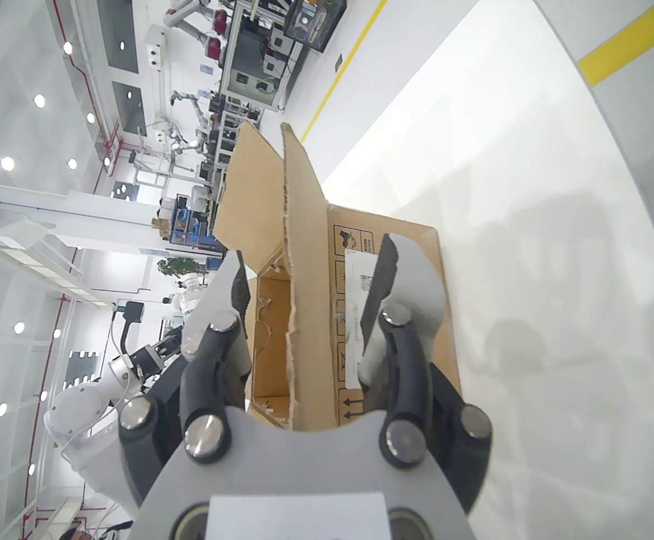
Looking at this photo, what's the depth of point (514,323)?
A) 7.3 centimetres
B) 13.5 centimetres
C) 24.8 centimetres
C) 24.8 centimetres
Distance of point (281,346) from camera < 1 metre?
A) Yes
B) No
A) Yes
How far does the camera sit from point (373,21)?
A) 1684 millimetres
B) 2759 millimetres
A) 1684 millimetres
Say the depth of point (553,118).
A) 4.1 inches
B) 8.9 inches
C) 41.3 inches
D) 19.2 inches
B) 8.9 inches
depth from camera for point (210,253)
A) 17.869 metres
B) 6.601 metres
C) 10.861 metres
B) 6.601 metres
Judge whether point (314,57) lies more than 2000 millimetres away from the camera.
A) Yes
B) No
A) Yes
